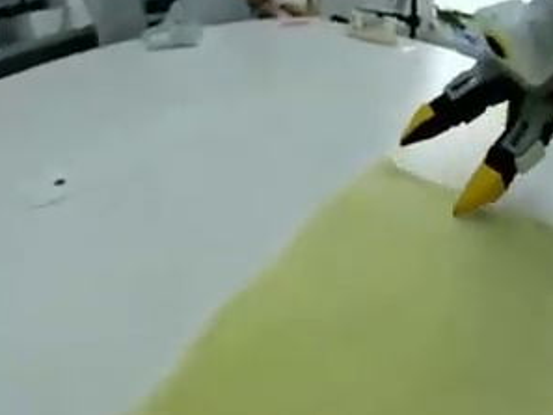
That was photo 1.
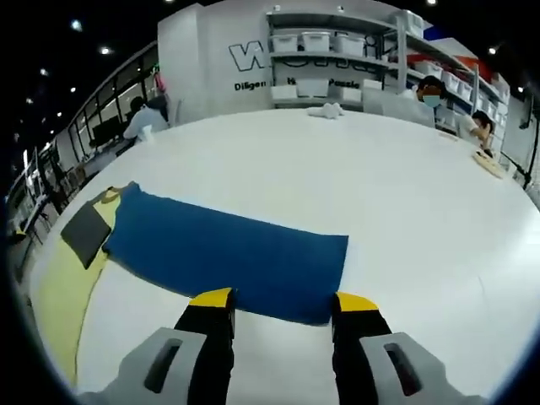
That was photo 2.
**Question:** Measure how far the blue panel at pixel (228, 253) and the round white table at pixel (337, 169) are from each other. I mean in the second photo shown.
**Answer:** 8.6in

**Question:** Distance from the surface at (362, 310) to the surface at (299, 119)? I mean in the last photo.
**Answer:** 25.3in

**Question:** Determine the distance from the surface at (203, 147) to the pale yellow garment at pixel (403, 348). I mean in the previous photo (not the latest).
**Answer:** 10.3in

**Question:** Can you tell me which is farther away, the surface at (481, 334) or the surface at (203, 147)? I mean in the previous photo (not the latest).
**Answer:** The surface at (203, 147)

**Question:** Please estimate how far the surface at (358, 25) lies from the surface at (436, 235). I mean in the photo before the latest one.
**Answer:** 69.6in

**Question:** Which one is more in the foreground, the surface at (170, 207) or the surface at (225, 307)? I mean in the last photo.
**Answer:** The surface at (225, 307)

